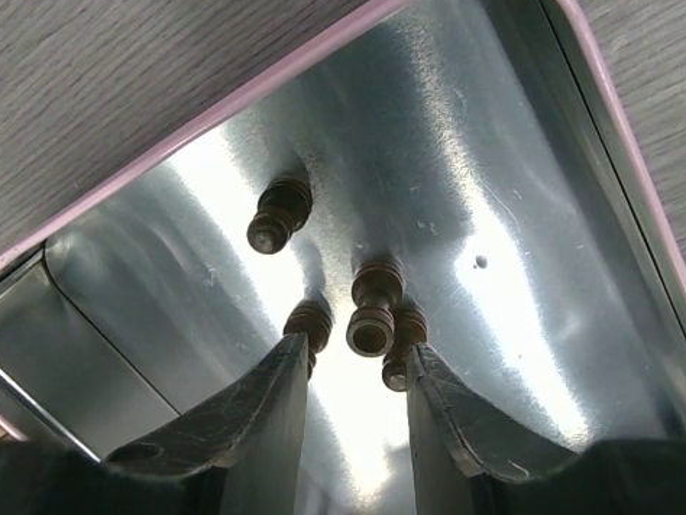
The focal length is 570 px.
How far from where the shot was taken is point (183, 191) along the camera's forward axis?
0.181m

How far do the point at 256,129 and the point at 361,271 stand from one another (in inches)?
2.10

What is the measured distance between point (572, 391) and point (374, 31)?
13.6cm

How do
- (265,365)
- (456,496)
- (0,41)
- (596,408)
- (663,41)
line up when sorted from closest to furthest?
1. (456,496)
2. (265,365)
3. (663,41)
4. (0,41)
5. (596,408)

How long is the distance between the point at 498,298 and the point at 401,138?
6.1 centimetres

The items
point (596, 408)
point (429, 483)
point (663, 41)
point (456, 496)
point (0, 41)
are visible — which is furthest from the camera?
point (596, 408)

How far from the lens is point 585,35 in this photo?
0.095 metres

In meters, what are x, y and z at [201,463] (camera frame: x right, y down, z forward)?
(-0.017, 0.025, 0.069)

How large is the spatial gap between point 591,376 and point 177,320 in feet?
0.483

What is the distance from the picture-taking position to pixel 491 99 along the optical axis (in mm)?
153

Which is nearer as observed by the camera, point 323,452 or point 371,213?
point 371,213

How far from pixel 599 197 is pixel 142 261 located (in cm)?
14.7

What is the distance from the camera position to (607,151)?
15.4cm

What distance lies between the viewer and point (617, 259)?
16.9 cm

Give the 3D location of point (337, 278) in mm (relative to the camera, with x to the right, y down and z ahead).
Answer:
(-2, 7, 187)

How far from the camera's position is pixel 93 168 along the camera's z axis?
0.610 feet

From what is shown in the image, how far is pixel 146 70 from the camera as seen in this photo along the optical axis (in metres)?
0.168

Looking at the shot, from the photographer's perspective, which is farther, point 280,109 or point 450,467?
point 280,109

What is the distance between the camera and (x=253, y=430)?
8.4 cm

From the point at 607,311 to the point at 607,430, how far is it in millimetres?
53

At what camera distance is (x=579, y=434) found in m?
0.204

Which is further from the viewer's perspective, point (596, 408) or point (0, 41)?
point (596, 408)

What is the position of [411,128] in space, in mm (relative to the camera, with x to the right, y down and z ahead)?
(19, -36, 160)
